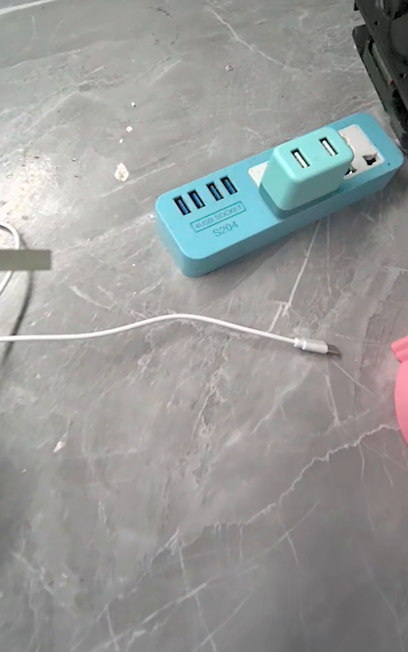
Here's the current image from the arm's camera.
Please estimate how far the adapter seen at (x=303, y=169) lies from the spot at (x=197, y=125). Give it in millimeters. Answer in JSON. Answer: {"result_mm": 104}
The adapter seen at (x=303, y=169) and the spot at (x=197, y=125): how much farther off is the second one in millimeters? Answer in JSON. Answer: {"result_mm": 67}
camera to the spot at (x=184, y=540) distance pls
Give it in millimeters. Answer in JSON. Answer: {"result_mm": 286}
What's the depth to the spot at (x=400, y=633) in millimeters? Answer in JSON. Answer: {"result_mm": 284}
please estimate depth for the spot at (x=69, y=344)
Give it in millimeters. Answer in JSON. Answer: {"result_mm": 303}
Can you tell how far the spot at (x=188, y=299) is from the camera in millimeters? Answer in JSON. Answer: {"result_mm": 314}
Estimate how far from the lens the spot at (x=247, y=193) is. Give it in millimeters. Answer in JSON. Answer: {"result_mm": 299}
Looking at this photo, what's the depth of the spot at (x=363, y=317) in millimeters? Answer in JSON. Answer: {"result_mm": 320}
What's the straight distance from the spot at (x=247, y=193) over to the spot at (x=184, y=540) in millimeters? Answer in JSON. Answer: {"result_mm": 199}
